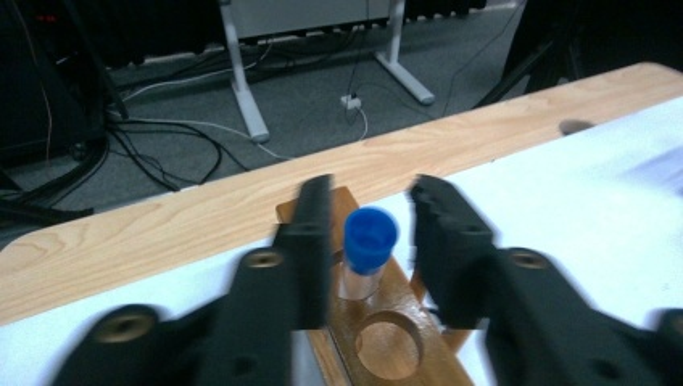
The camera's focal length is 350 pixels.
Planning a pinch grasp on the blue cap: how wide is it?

0.013 m

